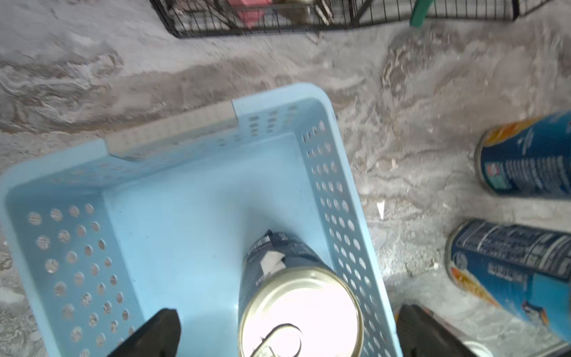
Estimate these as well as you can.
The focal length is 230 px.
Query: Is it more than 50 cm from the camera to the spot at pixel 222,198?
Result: no
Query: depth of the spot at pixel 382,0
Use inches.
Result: I'd estimate 10.0 in.
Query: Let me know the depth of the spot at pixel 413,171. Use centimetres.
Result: The camera is 26.2 cm from the spot at pixel 413,171.
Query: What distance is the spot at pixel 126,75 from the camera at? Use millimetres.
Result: Somewhere near 219 mm.
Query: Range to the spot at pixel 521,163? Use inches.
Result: Approximately 9.0 in.
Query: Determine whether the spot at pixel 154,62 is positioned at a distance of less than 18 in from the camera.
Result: yes
